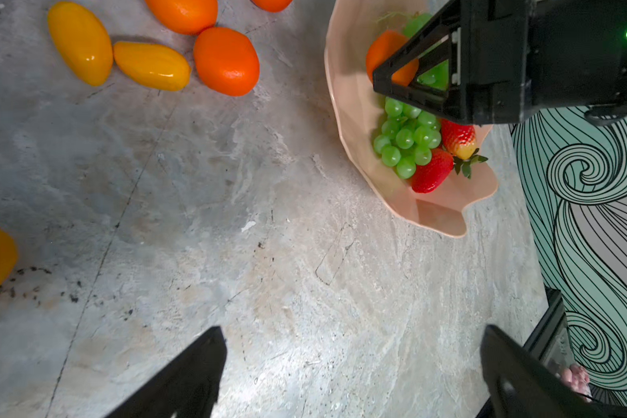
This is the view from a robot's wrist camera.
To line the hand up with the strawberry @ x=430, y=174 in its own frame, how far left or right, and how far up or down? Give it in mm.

You'd move 76 millimeters right and 25 millimeters down.

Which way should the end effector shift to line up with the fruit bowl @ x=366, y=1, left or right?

My answer: right.

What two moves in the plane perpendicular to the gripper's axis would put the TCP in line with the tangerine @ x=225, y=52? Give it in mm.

Go 86 millimeters left and 80 millimeters up.

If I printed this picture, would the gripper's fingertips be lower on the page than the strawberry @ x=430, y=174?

Yes.

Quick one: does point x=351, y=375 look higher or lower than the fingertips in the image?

Point x=351, y=375 is lower in the image.

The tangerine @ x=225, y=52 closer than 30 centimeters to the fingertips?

Yes.

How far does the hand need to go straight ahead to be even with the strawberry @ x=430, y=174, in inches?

Roughly 7.1 inches ahead of the tips.

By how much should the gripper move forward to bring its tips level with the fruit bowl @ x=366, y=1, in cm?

22.7 centimeters along the approach axis.

